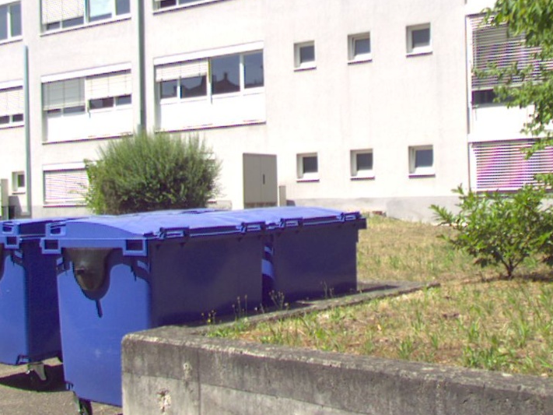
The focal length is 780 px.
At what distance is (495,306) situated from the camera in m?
4.88

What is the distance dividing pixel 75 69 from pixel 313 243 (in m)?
22.4

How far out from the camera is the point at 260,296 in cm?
523

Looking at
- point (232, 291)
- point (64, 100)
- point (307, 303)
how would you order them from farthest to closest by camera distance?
1. point (64, 100)
2. point (307, 303)
3. point (232, 291)

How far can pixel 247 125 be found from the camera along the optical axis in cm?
2292

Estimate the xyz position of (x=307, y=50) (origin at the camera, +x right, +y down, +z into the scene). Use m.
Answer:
(0.88, -4.32, 21.98)

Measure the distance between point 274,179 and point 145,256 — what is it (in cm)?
1178

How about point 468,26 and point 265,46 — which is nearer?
point 468,26

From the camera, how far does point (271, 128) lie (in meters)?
22.4

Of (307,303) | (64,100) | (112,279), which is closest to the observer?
(112,279)

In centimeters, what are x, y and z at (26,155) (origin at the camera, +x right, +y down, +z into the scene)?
(-909, -184, 2791)

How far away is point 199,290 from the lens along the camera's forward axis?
15.6 ft

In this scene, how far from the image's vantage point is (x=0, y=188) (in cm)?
2782

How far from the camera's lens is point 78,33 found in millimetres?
26347

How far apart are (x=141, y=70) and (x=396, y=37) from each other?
875 centimetres

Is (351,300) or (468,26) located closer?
(351,300)

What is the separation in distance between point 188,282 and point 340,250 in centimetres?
175

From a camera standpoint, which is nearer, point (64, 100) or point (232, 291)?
point (232, 291)

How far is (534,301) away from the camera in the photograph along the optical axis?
16.8 ft

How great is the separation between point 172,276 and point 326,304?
1.39 metres

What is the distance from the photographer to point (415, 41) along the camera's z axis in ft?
66.7

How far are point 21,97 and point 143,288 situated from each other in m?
25.6

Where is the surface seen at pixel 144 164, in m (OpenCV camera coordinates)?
(-3.20, -1.01, 18.69)
